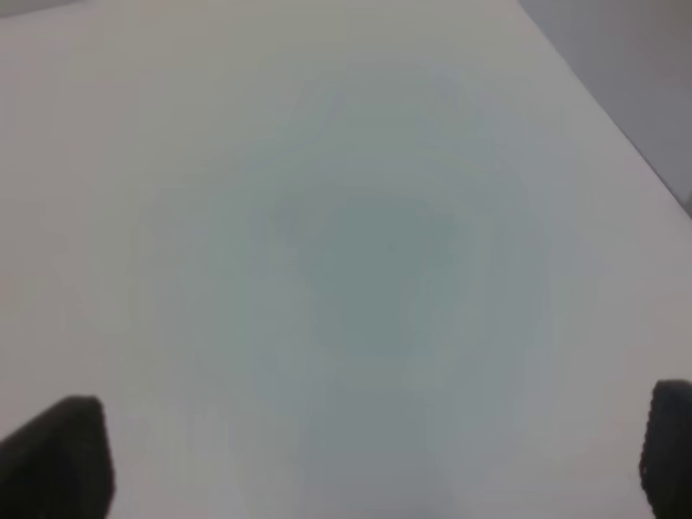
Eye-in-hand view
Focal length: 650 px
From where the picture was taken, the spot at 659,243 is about 42.6 cm away.
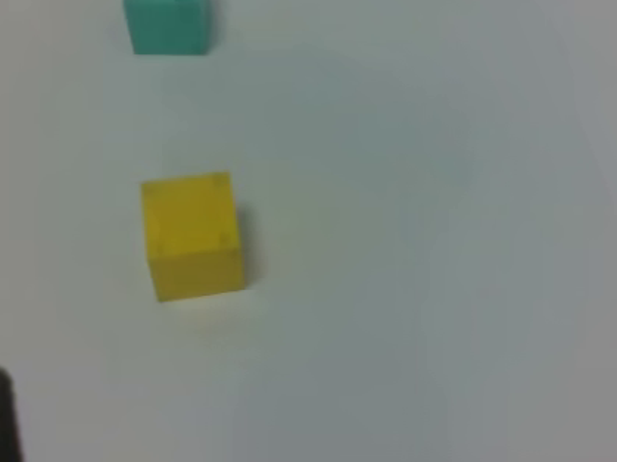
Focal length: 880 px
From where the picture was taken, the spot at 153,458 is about 35.9 cm away.
